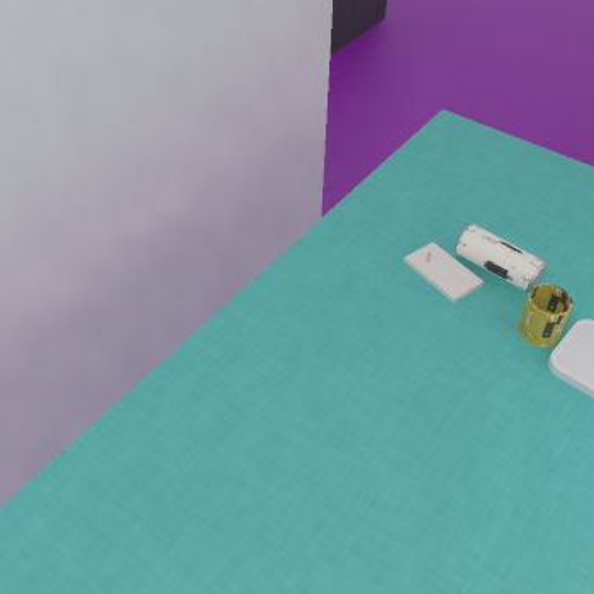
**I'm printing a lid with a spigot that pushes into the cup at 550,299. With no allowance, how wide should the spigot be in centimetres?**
5 cm.

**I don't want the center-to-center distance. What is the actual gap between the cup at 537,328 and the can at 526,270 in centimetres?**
4 cm.

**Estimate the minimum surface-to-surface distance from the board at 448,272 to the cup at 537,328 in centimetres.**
8 cm.

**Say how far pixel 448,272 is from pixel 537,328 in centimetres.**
17 cm.

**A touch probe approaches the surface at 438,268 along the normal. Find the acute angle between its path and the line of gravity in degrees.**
3°.

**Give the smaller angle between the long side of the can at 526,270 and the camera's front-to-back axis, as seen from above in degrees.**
49°.

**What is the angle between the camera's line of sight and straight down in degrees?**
44°.

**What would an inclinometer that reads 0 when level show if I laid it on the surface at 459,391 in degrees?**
0°.

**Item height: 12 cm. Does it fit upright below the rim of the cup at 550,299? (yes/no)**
No.

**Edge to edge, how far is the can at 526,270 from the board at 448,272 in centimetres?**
1 cm.

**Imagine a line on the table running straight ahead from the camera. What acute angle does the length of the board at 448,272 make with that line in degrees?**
38°.

